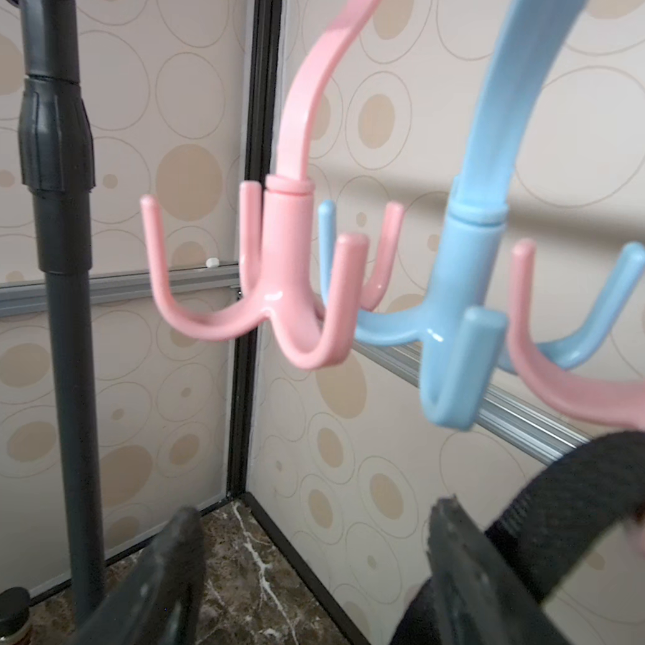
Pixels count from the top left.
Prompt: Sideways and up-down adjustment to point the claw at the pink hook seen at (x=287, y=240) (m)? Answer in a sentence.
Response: The horizontal and vertical correction to target the pink hook seen at (x=287, y=240) is 0.008 m left and 0.051 m up.

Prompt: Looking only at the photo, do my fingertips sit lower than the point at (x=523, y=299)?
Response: Yes.

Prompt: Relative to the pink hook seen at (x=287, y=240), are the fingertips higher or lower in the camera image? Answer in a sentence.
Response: In the camera image, the fingertips appear lower than the pink hook seen at (x=287, y=240).

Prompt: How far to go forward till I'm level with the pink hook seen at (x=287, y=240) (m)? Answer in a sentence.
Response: Along the gripper's pointing direction, the pink hook seen at (x=287, y=240) lies ahead of the fingertips by 0.034 m.

